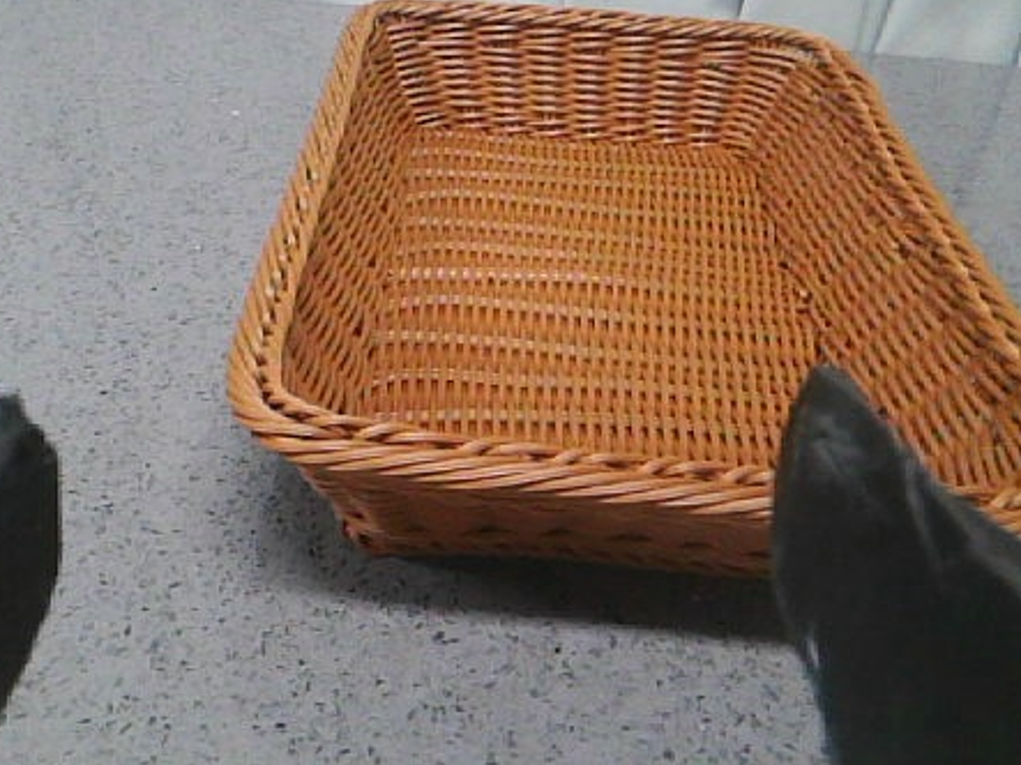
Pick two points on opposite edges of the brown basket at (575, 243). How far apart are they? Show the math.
Actual span: about 24.2 cm
Edges: (258, 267), (1020, 313)
Apparent span = sqrt((1020 - 258)^2 + (313 - 267)^2) = 763 px
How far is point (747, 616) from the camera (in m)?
0.332
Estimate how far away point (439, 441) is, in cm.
28.6
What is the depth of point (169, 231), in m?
0.487
